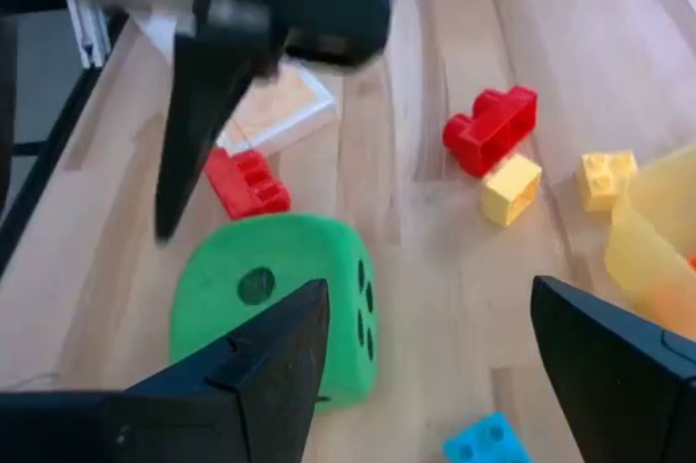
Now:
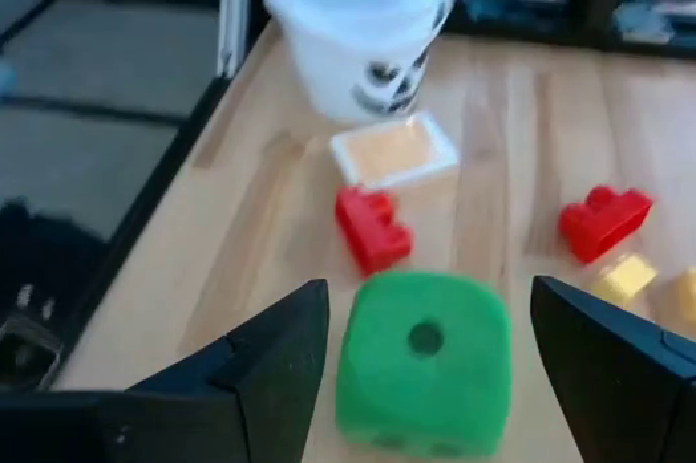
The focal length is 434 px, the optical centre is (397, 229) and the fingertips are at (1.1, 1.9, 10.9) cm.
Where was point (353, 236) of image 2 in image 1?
[224, 200]
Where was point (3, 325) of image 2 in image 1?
out of view
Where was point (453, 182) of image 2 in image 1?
[335, 123]
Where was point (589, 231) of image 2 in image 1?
[470, 141]
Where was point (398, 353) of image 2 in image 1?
[228, 310]
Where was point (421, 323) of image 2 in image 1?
[253, 271]
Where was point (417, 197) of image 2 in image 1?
[299, 147]
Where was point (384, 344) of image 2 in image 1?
[214, 302]
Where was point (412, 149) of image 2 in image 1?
[285, 100]
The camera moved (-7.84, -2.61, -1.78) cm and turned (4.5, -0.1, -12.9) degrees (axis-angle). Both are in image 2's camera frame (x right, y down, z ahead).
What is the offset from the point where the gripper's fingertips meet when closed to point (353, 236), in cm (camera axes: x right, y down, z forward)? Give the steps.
Same point in image 1: (224, 200)
Lens distortion: small
Corrected for the turn = (224, 200) rotated by (-4.5, 0.1, 12.9) degrees = (233, 196)
Shift in x = 233 − 353 = -120 px
Pixels from centre = 233 − 397 = -164 px
Depth = (focal length × move right − pixels from centre × move ahead) / shift = (434 × (-7.84) − (-164) × (-1.78)) / (-120) = (-3402.56 − 291.92) / (-120) = -3694.48 / (-120) = 30.8 cm
Right of the camera = (x − centre x) × depth / focal length = (353 − 397) × 30.8 / 434 = -3.1 cm
Down from the camera = (y − centre y) × depth / focal length = (236 − 229) × 30.8 / 434 = 0.5 cm
From the fingertips = (right, down, depth) − fingertips = (-3.1, 0.5, 30.8) − (1.1, 1.9, 10.9) = (-4.2, -1.4, 19.9) cm
Between the fingers? no
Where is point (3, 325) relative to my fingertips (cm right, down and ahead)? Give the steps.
Same point in image 1: out of view, so can't triangulate
Estimated depth ≈ 22.8 cm
Right of the camera ≈ -21.0 cm
Down from the camera ≈ 5.1 cm
From the fingertips = (right, down, depth) − fingertips = (-21.0, 5.1, 22.8) − (1.1, 1.9, 10.9) = (-22.1, 3.2, 11.9) cm
Between the fingers? no
